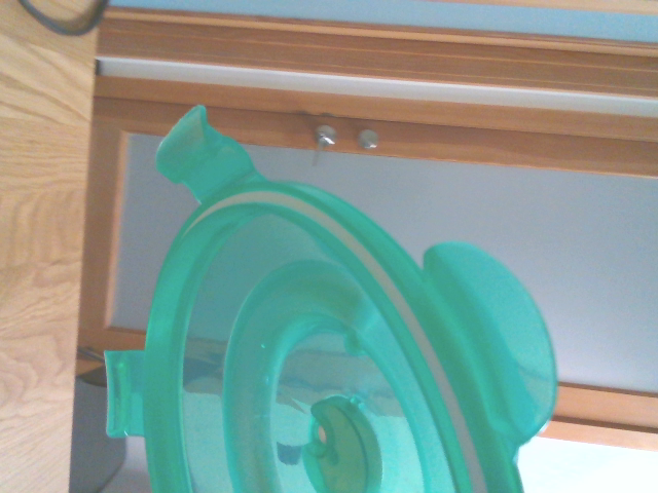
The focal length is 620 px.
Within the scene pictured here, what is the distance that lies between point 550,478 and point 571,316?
19.47 inches

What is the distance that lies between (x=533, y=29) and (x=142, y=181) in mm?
1069

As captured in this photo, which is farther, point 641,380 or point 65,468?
point 641,380

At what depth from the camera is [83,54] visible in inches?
19.50

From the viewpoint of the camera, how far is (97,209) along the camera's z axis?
176.3cm

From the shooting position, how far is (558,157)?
158.5 cm

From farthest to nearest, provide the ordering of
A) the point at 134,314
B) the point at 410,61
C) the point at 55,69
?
the point at 134,314, the point at 410,61, the point at 55,69

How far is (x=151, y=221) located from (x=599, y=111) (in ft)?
3.969

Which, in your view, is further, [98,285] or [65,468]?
[98,285]

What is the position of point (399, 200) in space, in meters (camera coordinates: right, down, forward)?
(0.184, -0.106, 1.655)

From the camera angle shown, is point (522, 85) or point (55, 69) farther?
point (522, 85)

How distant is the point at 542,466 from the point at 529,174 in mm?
852

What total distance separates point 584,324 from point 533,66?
0.741 meters

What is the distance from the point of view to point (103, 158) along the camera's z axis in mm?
1722

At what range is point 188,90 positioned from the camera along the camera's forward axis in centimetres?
160.6

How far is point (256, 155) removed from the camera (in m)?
1.648

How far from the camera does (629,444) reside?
1.767 m

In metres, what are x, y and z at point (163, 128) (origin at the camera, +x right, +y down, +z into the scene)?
(-0.446, -0.300, 1.678)

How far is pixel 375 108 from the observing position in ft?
5.135

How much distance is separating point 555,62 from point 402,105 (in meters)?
0.369

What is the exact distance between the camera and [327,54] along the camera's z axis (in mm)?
1325

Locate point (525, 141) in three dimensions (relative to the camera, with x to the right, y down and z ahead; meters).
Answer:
(0.492, -0.251, 1.578)

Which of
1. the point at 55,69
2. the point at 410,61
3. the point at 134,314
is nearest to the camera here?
the point at 55,69
